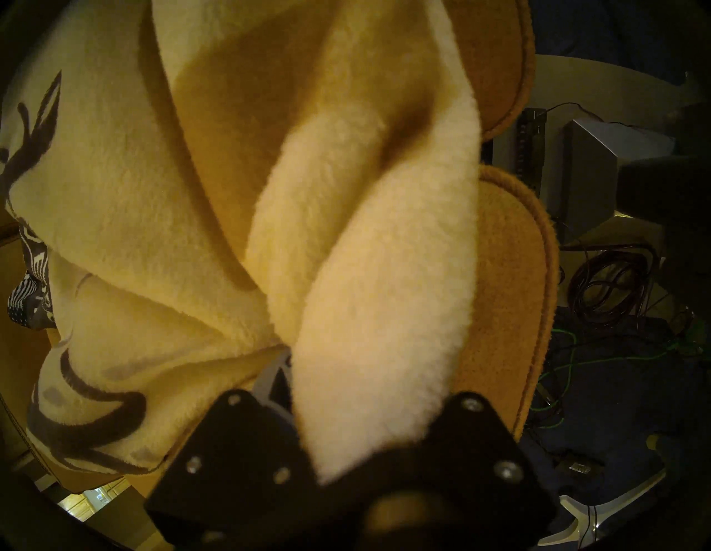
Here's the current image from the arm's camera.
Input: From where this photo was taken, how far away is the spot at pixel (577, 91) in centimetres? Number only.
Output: 42.9
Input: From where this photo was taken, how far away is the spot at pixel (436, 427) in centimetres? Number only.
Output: 6.9
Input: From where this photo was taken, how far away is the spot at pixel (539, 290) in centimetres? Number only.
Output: 10.9
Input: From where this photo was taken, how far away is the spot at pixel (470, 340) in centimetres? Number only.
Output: 10.6
